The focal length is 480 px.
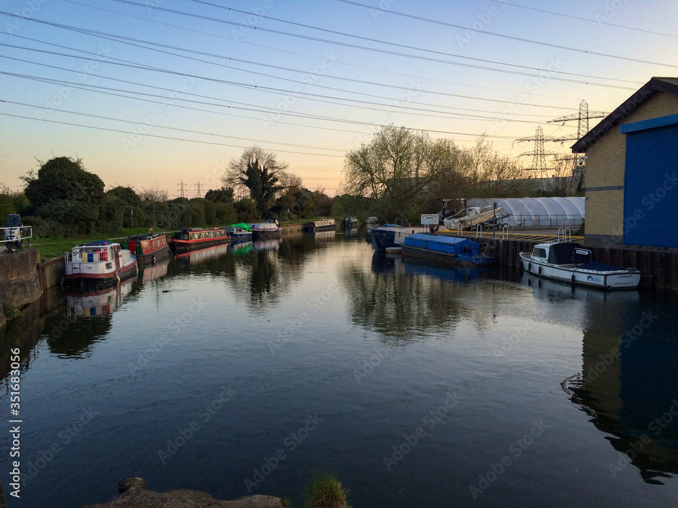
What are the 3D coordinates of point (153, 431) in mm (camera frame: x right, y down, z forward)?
(-3792, 3625, 9797)

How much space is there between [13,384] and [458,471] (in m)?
11.4

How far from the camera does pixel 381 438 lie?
30.8 feet

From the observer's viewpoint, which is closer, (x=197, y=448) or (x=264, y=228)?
(x=197, y=448)

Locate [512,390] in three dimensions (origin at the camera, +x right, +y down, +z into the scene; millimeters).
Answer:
(4237, 3328, 11672)

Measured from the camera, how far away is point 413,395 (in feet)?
38.0

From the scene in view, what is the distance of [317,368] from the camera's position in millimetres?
13539

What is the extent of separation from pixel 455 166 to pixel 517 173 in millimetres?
11870

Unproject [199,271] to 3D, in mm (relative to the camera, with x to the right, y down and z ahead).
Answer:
(-10024, 1293, 34469)

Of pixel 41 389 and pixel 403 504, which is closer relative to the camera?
pixel 403 504

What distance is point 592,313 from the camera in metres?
19.7

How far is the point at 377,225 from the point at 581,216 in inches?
1007

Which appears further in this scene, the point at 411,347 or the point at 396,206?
the point at 396,206

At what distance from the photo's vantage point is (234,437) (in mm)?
9523

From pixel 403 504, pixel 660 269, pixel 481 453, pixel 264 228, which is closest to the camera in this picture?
pixel 403 504

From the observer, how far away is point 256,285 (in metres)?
28.4

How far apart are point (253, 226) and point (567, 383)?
2420 inches

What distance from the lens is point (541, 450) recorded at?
887cm

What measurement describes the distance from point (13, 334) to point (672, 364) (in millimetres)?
21363

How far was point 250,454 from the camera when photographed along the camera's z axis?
8.90 m

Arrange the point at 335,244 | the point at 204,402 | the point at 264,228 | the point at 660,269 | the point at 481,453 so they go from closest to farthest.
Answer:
the point at 481,453 → the point at 204,402 → the point at 660,269 → the point at 335,244 → the point at 264,228

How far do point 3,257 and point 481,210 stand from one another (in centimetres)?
4391

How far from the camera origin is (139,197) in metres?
57.7
